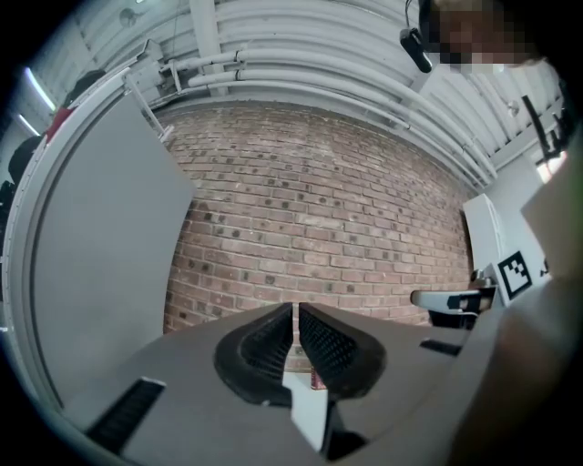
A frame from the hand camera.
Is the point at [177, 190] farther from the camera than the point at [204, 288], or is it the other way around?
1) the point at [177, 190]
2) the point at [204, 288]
2
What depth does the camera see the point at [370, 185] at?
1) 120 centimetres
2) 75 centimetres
2
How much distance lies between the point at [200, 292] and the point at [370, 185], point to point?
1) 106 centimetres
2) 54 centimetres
1
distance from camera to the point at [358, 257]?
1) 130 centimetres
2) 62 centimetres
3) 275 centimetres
2
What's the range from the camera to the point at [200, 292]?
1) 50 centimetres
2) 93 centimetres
1
